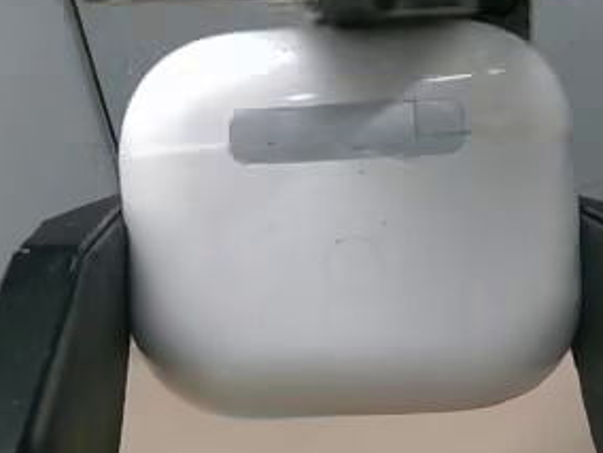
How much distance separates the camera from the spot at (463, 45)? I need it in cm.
8.9cm
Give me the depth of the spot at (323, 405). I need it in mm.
93mm
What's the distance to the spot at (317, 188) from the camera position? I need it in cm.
9.0cm
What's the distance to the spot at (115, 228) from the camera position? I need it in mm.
91mm
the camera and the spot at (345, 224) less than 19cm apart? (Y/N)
Y
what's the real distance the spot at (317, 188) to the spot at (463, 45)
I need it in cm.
2.2cm
